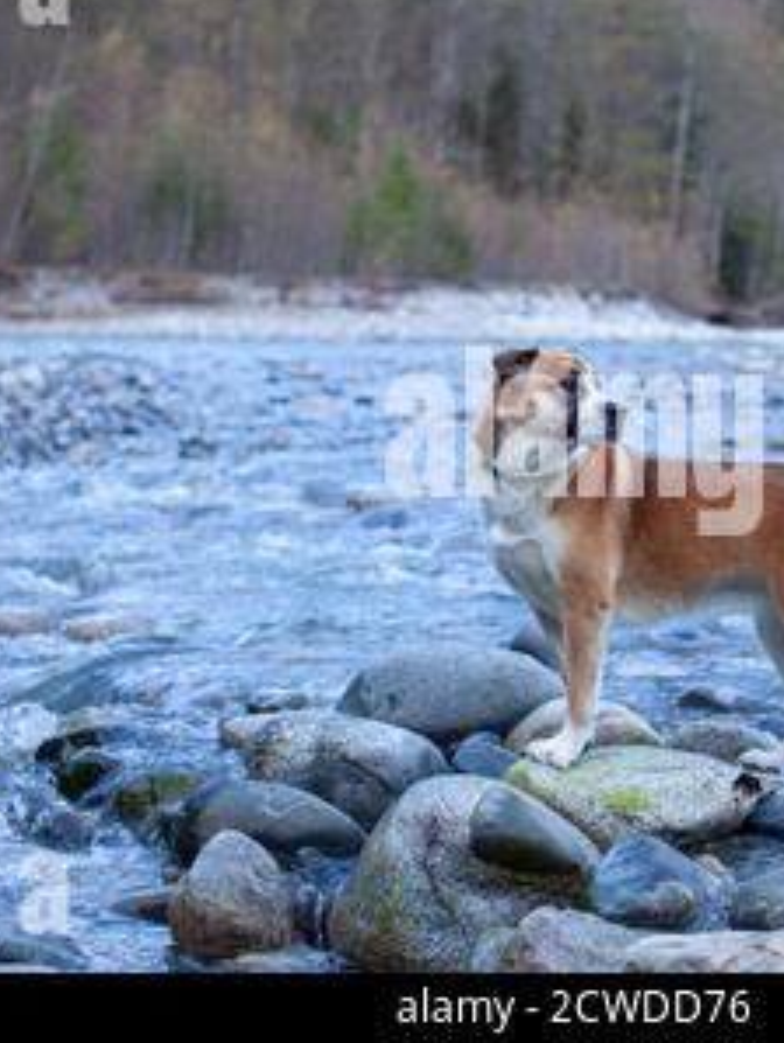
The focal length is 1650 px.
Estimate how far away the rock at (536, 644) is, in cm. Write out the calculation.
Edges: (508, 641), (558, 665)
True size ≈ 27.0 cm
Size in pixels = √((558 − 508)² + (665 − 641)²) = 55 px
Distance = focal length × true size / size in pixels = 1650 × 27.0 / 55 = 810.0 cm
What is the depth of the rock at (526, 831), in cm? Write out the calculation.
Edges: (473, 808), (594, 870)
True size ≈ 38.9 cm
Size in pixels = √((594 − 473)² + (870 − 808)²) = 136 px
Distance = focal length × true size / size in pixels = 1650 × 38.9 / 136 = 471.9 cm
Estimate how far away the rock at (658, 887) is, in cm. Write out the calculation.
Edges: (589, 889), (727, 889)
True size ≈ 39.0 cm
Size in pixels = 727 − 589 = 138 px
Distance = focal length × true size / size in pixels = 1650 × 39.0 / 138 = 466.3 cm
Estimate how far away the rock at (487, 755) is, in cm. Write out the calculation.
Edges: (450, 756), (516, 756)
True size ≈ 24.0 cm
Size in pixels = 516 − 450 = 66 px
Distance = focal length × true size / size in pixels = 1650 × 24.0 / 66 = 600.0 cm
